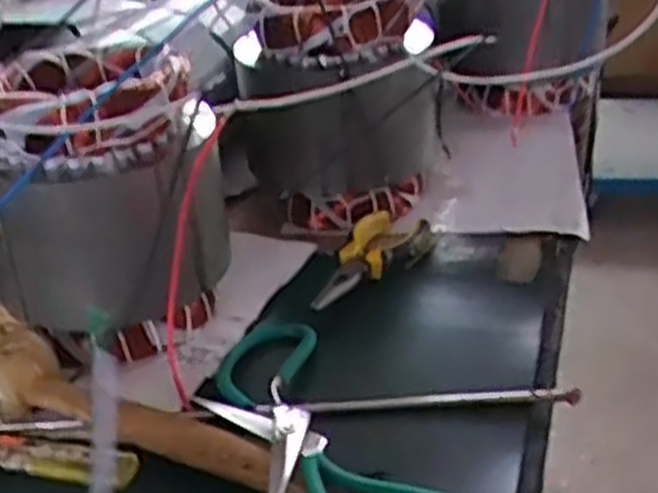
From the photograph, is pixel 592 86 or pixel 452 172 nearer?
pixel 452 172

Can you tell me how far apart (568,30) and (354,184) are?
10.45 inches

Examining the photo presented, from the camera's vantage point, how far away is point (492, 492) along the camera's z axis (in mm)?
486

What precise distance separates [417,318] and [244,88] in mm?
238

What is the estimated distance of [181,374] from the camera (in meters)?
0.578

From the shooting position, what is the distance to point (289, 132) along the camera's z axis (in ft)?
2.302

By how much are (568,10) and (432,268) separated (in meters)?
0.296

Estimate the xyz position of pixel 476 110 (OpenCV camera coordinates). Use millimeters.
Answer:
(156, -143, 945)

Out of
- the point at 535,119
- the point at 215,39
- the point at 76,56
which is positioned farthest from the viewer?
the point at 535,119

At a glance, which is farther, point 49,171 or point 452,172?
point 452,172

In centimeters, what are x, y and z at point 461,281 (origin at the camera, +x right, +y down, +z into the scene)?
(9.6, 2.6, 65.4)

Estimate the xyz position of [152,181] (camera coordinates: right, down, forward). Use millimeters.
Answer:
(-103, -38, 515)

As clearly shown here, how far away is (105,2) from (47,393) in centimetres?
52.4

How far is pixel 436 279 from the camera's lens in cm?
67.2

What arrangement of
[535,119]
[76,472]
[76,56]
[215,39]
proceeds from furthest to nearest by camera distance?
[535,119] → [215,39] → [76,56] → [76,472]

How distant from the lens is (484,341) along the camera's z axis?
614mm

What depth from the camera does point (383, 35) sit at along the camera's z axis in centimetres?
67.8

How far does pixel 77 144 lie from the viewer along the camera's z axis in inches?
19.94

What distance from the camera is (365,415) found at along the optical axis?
52.1cm

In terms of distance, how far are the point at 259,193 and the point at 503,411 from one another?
0.326m

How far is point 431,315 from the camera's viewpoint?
65.0 cm

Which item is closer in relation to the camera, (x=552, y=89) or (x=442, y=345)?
(x=442, y=345)

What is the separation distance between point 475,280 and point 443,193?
0.546 ft
